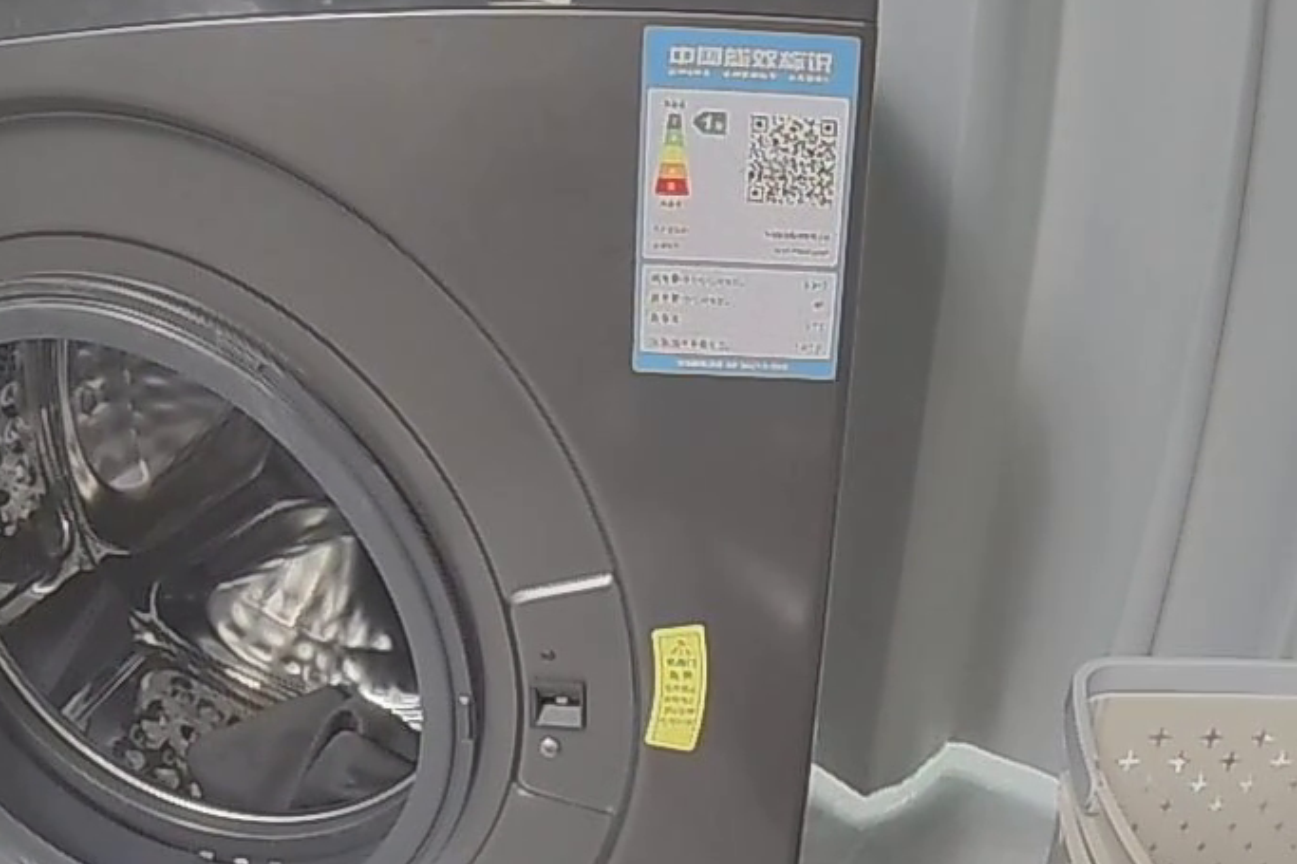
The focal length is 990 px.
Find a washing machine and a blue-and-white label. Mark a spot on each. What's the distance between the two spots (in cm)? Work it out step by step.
Washing machine: pixel (226, 177), depth ≈ 31.2 cm
Blue-and-white label: pixel (747, 116), depth ≈ 29.4 cm
Difference in the image plane ≈ 17.5 cm
Depth difference = 31.2 - 29.4 = 1.8 cm
Distance = √(difference in the image plane² + depth difference²) = √(17.5² + 1.8²) = 17.6 cm
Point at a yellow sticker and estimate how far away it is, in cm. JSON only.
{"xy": [682, 675], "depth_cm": 36.0}
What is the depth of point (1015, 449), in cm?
96.6
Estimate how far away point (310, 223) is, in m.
0.315
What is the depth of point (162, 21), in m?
0.287
